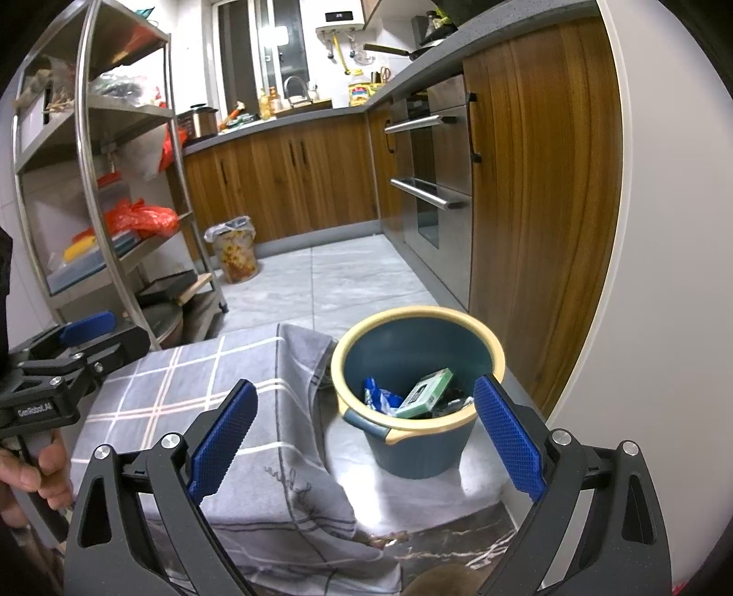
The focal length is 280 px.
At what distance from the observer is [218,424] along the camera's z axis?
7.8 centimetres

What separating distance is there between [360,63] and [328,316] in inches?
74.34

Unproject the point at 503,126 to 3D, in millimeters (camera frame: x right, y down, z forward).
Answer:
(239, -308, 379)

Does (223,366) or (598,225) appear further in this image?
(223,366)

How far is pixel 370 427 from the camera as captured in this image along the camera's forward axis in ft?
1.057

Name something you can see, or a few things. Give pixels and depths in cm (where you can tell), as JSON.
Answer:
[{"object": "green carton", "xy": [424, 388], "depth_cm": 50.7}, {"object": "steel shelf rack", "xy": [92, 206]}, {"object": "grey checked cloth", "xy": [252, 432]}, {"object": "blue wrapper", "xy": [378, 394], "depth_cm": 46.6}]

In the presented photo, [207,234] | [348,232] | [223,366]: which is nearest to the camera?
[223,366]

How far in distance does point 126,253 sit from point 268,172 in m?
1.063

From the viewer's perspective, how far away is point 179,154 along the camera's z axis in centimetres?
78.6

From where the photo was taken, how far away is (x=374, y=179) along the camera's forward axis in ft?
5.032

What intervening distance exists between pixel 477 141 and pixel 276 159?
4.061ft

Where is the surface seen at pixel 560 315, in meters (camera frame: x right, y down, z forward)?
(0.305, 0.019, 0.369)

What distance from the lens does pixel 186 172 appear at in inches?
49.84

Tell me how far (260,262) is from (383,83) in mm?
1442

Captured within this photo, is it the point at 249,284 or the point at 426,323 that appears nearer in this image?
the point at 426,323

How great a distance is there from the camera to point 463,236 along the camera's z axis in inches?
26.06

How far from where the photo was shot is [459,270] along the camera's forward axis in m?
0.740

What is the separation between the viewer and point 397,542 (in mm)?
364
